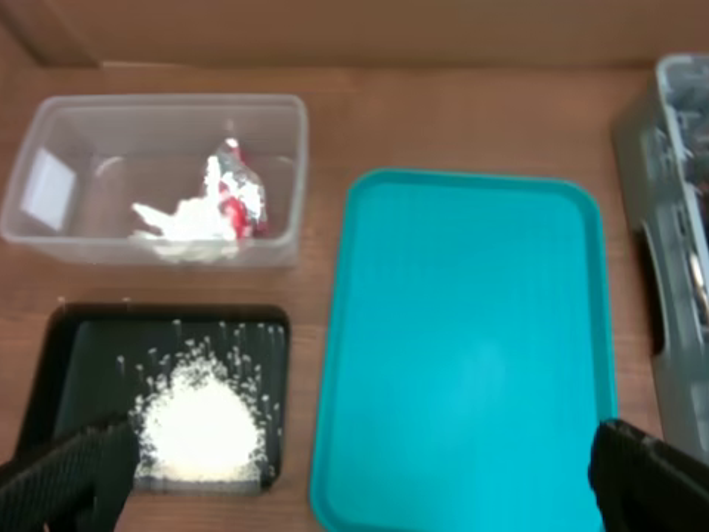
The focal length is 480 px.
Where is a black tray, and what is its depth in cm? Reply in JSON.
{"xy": [83, 390], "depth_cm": 53.3}
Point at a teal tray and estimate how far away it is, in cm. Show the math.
Pixel: (470, 389)
Edges: (327, 347), (611, 366)
Size in the image = sqrt((611 - 327)^2 + (366 - 347)^2) = 285 px
Real size ≈ 30.4 cm
Depth = focal length * real size / size in the image = 480 * 30.4 / 285 = 51.2 cm
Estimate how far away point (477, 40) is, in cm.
63.2
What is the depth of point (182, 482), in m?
0.493
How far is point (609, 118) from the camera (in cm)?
63.3
